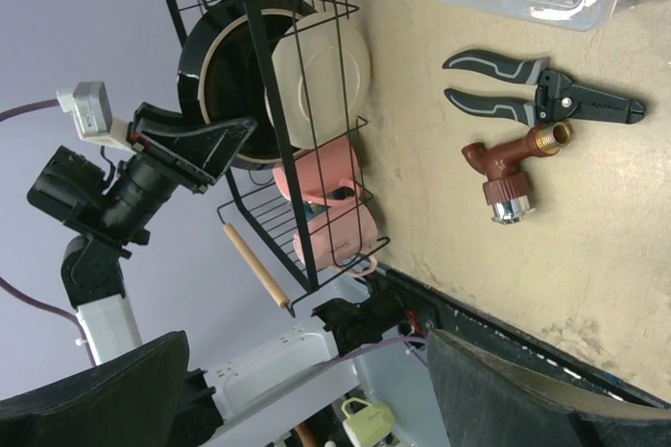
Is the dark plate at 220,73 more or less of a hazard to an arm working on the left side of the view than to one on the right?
More
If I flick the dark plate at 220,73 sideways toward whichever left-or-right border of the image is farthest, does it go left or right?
Right
